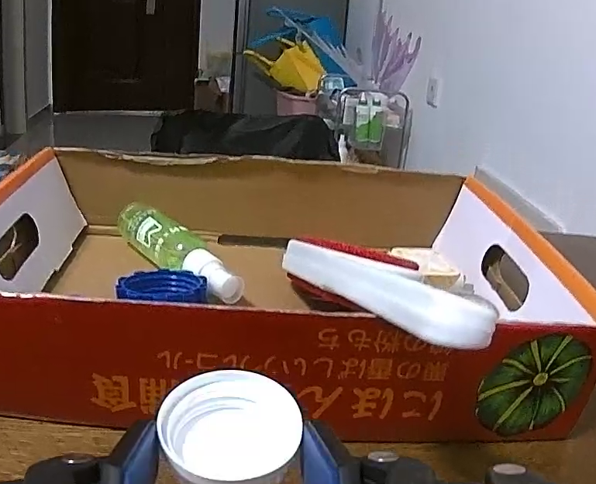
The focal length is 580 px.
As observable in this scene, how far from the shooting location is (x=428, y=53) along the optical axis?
5.778ft

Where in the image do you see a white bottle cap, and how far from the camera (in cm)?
(230, 440), 14.4 cm

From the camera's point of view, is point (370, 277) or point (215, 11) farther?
point (215, 11)

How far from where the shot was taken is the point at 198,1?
4.150 m

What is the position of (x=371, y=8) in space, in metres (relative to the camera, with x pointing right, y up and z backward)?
(0.335, 1.012, -2.364)

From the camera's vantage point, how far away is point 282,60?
2.479 metres

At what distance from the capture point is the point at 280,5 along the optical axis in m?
2.687

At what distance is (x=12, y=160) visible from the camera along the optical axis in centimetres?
272.3

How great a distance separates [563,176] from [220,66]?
356.6cm

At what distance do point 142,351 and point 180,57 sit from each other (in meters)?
4.420

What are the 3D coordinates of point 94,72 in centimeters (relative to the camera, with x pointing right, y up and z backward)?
(-155.3, 135.4, -421.6)

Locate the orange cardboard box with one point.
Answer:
(41, 362)

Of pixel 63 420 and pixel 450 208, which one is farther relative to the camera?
pixel 450 208

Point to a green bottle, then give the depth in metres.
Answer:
[173,249], 0.360 metres

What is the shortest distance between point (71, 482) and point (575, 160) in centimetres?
113.0

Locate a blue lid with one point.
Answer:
(160, 287)

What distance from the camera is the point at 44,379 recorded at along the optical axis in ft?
0.730

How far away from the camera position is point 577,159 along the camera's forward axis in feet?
3.379

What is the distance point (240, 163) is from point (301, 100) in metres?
2.079

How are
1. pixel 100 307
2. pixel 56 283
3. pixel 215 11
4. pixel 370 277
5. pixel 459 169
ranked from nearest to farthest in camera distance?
pixel 100 307 < pixel 370 277 < pixel 56 283 < pixel 459 169 < pixel 215 11

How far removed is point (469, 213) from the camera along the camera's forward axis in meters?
0.416
